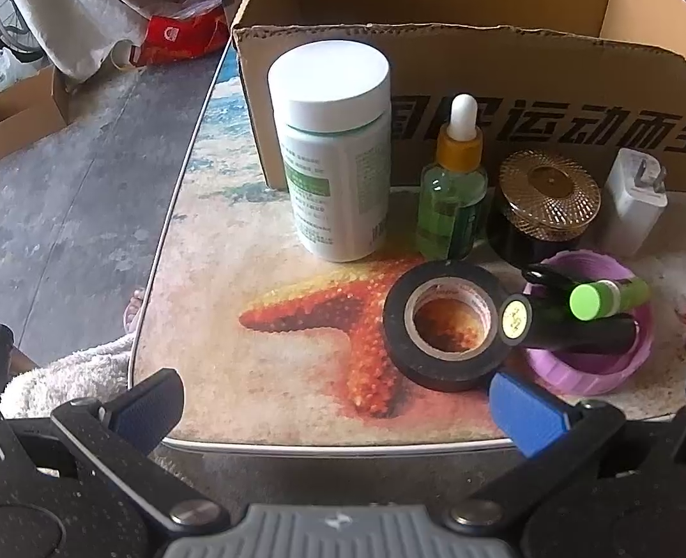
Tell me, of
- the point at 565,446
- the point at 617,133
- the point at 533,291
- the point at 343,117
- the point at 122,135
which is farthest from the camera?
the point at 122,135

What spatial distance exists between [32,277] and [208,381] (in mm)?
883

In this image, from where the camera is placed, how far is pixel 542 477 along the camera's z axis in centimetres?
6.9

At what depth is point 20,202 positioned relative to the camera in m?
1.000

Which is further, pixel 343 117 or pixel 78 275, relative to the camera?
pixel 78 275

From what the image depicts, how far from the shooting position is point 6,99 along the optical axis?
3.700ft

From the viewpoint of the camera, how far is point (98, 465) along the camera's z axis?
0.068 meters

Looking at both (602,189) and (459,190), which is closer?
(459,190)

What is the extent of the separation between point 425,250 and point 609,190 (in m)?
0.123

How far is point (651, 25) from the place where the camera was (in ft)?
0.973

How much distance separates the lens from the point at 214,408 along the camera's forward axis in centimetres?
22.6

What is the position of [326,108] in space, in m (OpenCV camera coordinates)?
(-0.006, -0.068, 0.182)

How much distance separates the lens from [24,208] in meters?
0.990

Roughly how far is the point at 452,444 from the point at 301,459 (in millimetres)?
72

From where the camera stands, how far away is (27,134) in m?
1.103

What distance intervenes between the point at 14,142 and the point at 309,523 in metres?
1.464

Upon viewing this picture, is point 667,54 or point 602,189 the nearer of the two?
point 667,54

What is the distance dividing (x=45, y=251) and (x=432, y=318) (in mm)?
977

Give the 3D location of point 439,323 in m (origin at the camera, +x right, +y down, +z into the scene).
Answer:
(0.050, 0.023, 0.241)

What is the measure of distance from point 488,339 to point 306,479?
0.110 metres

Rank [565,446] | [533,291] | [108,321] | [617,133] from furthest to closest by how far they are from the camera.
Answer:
[108,321]
[617,133]
[533,291]
[565,446]

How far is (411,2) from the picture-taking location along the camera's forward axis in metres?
0.387

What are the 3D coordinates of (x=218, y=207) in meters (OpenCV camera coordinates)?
(-0.081, -0.046, 0.300)
